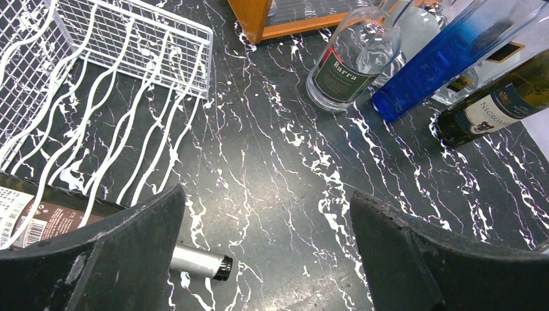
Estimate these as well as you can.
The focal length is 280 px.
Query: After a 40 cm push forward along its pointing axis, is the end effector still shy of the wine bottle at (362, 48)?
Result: no
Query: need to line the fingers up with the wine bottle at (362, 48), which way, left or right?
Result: right
